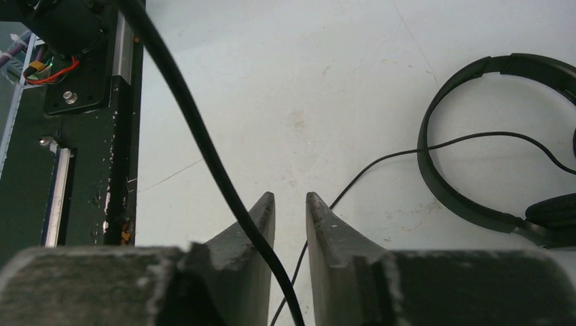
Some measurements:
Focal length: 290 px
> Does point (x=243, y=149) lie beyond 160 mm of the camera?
yes
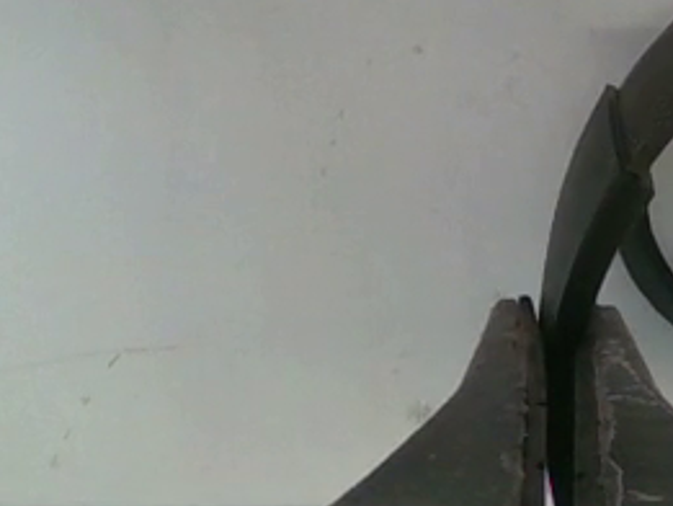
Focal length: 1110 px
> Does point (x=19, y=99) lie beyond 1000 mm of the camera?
no
